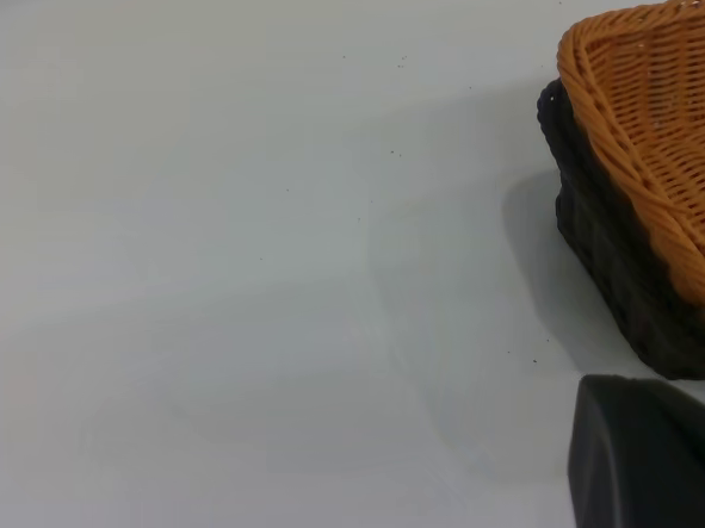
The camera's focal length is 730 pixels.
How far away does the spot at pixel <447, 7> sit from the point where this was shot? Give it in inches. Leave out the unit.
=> 25
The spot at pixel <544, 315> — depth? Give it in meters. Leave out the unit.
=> 0.43
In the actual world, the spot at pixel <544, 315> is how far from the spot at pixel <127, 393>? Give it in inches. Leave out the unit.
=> 10
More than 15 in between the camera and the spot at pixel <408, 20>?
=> yes
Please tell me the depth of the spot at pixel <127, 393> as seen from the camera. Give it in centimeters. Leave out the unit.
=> 42
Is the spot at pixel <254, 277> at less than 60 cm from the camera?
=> yes
